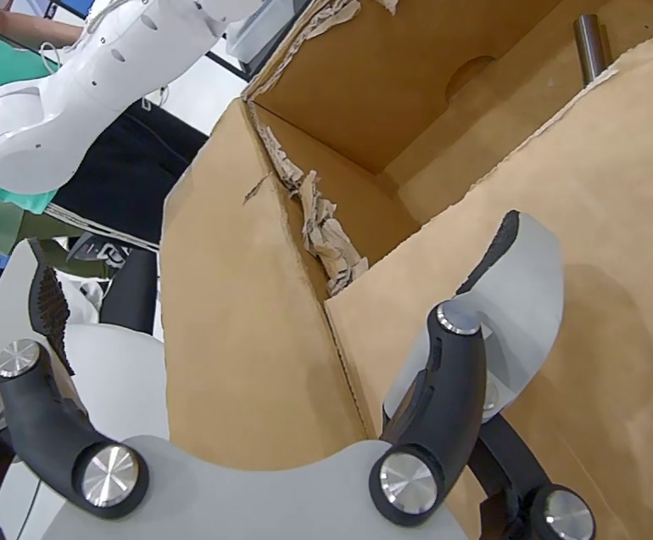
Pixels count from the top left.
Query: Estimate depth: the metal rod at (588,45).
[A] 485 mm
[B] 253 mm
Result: B
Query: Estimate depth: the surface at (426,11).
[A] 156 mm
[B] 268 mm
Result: B
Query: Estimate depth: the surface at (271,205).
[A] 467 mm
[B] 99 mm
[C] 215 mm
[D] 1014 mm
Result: C
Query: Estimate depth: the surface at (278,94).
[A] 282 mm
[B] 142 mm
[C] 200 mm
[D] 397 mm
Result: A
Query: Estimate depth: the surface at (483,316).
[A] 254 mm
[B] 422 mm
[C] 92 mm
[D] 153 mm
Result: C
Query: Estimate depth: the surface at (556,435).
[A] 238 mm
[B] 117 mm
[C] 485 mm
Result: B
